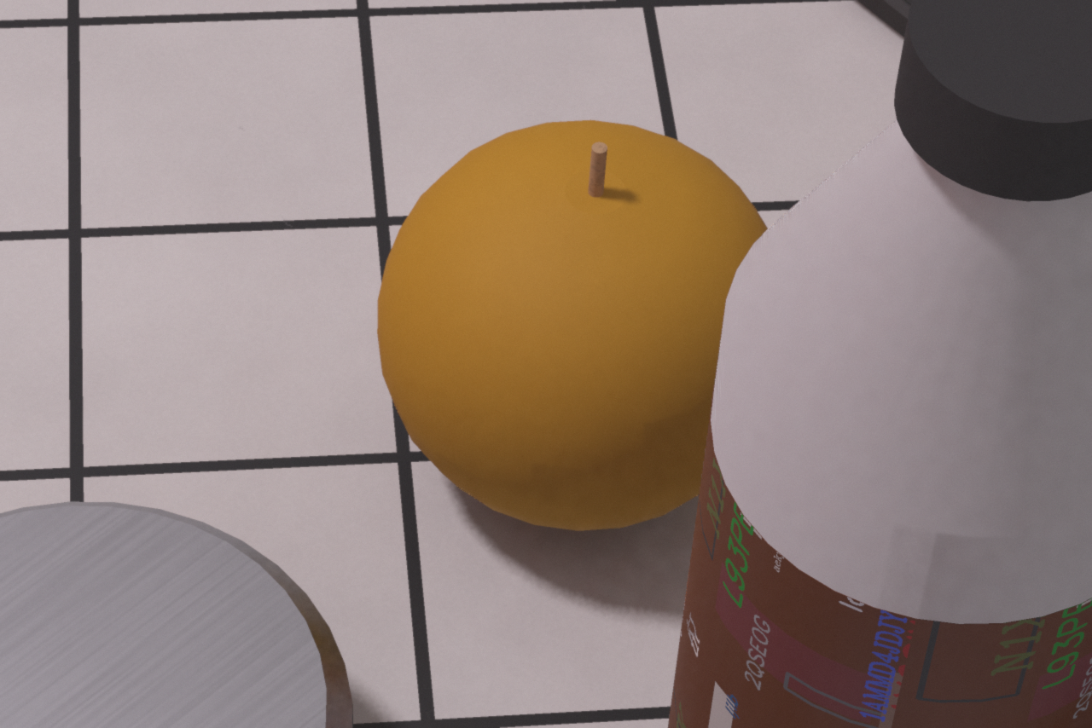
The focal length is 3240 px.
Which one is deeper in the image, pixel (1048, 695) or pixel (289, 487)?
pixel (289, 487)
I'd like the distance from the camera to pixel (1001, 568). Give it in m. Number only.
0.406
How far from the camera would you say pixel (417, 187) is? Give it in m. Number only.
0.612
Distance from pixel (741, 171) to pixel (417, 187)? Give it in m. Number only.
0.062
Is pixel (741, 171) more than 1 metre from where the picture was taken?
no
